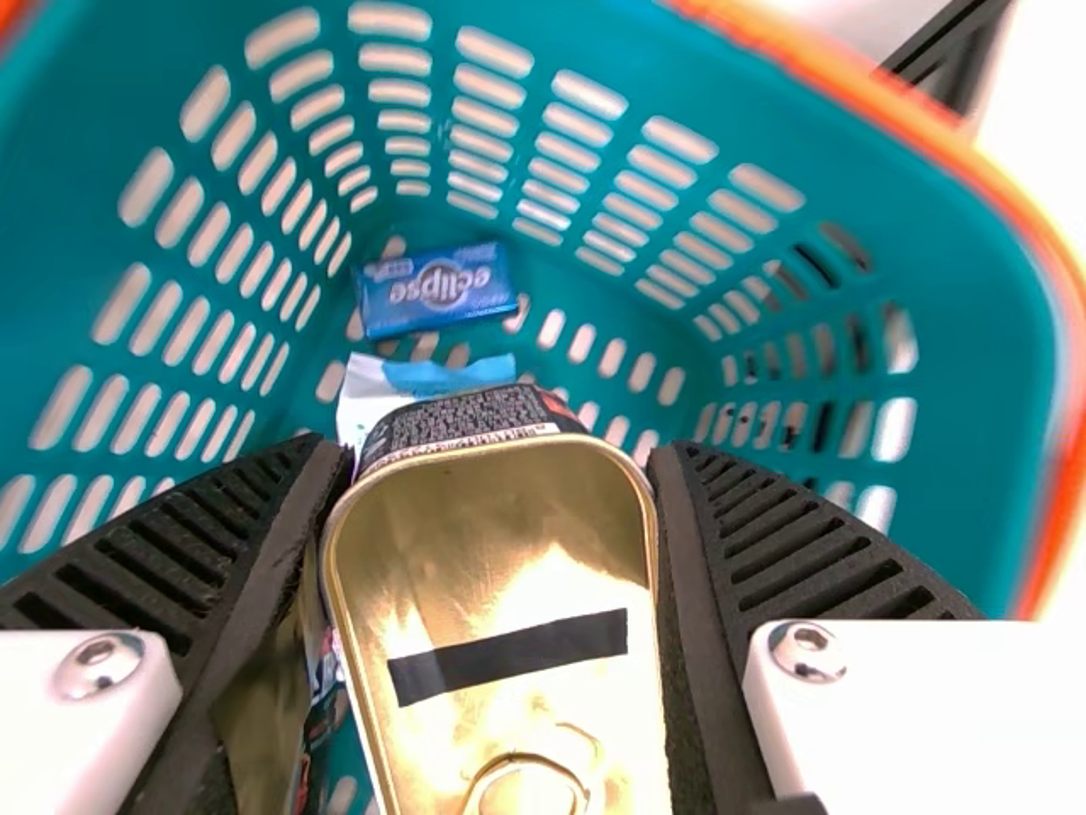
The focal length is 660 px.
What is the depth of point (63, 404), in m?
0.19
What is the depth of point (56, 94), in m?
0.14
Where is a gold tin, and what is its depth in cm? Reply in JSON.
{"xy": [425, 581], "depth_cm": 10.6}
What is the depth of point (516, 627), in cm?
10.8
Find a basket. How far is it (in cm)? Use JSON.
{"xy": [767, 262], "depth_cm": 26.0}
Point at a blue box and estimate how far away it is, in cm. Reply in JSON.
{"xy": [443, 287], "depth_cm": 32.3}
